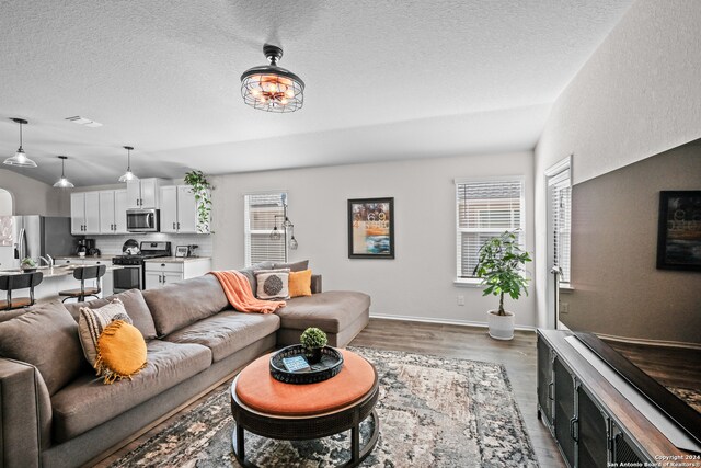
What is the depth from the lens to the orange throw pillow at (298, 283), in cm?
433.6
